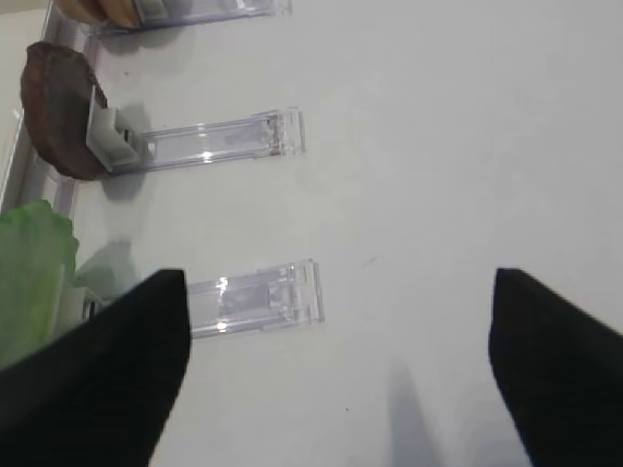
Say whether the arm needs to shift left or right to align with the meat patty located at <58, 112>. Answer in a sentence.

To line up with the meat patty located at <58, 112>, the gripper must shift left.

Teleop check — nudging the hand 8 cm forward, would it still be short of the meat patty located at <58, 112>?

yes

From the wrist camera, does the lettuce leaf located at <27, 277> show up left or right of the gripper? Answer in a sentence.

Aligning the TCP with the lettuce leaf located at <27, 277> requires a shift to the left.

Approach-axis distance from fingertips to the lettuce leaf located at <27, 277>, please. Answer in centimeters. Answer in a sentence.

The gripper's remaining advance to be level with the lettuce leaf located at <27, 277> is 11.5 cm.

